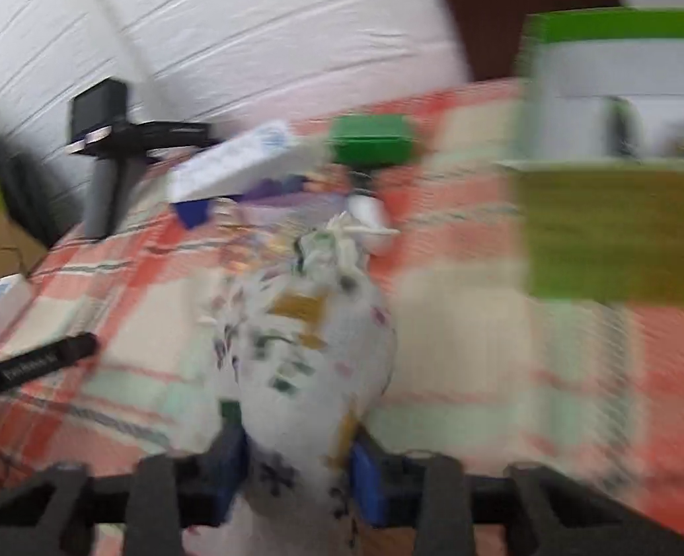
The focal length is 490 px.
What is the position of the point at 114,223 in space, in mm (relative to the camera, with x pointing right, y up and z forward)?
(-248, 64, 499)

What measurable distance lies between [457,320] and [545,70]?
0.185m

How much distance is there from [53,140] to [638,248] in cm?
80.4

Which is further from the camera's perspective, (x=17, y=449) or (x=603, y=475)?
(x=17, y=449)

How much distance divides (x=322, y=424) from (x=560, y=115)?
293 millimetres

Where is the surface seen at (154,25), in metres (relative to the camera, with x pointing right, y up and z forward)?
(-0.216, 0.310, 0.507)

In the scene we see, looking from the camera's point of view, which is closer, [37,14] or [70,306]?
[70,306]

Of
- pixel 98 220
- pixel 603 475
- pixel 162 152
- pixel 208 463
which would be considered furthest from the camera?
pixel 162 152

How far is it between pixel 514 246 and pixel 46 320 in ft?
1.301

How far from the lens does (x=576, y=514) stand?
7.4 cm

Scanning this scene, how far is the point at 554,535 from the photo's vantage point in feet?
0.203

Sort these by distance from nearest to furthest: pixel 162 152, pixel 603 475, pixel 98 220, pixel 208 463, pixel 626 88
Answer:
pixel 208 463 < pixel 603 475 < pixel 626 88 < pixel 98 220 < pixel 162 152

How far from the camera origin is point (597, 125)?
28.6 centimetres

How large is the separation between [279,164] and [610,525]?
354 millimetres

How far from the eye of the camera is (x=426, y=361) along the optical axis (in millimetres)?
203

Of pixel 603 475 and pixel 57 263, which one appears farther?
pixel 57 263

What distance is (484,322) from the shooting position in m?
0.206

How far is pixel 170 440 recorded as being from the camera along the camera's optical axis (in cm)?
22.4

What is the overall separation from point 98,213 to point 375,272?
1.182 ft

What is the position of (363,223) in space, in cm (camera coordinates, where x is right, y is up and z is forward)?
(1.3, 3.2, 28.3)

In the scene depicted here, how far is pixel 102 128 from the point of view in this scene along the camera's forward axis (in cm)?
46.6

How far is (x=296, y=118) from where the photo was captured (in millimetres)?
550

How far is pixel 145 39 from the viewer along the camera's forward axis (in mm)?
524
